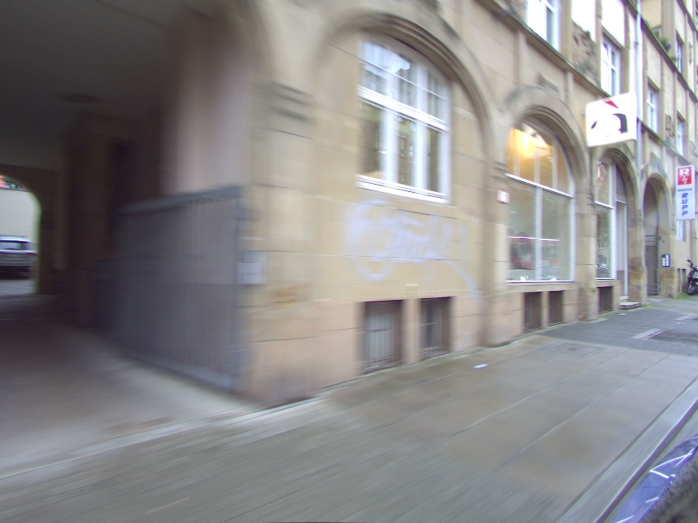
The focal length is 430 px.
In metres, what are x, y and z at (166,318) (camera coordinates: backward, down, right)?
(-5.04, 0.66, -2.19)

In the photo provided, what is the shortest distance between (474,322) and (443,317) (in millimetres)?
679

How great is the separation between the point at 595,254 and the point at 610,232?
2.24 feet

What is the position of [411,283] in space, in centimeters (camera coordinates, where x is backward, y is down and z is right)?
(-592, 28, 83)

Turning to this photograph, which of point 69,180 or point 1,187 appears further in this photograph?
point 1,187

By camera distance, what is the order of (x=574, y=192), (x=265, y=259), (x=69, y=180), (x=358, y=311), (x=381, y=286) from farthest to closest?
(x=574, y=192) > (x=69, y=180) > (x=358, y=311) > (x=381, y=286) > (x=265, y=259)

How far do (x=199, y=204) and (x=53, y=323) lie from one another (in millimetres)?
5521

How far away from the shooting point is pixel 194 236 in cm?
477

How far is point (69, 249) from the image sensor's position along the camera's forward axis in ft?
31.0

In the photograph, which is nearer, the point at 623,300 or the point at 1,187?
the point at 623,300

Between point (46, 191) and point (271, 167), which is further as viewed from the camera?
point (46, 191)

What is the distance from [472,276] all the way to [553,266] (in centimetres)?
489

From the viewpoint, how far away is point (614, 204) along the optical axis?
12.6m

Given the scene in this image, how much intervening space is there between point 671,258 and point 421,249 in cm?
1503

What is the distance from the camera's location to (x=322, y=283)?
4836mm

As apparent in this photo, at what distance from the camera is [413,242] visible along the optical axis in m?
6.00

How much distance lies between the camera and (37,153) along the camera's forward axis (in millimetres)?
11351

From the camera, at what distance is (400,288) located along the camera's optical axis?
5792 mm

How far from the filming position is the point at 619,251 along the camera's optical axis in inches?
548

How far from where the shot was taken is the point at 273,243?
4.17 metres

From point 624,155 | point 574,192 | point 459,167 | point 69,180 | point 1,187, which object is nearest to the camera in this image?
point 459,167

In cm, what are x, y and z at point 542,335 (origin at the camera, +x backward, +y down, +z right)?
(-819, 130, 349)

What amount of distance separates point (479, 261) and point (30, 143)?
36.0ft
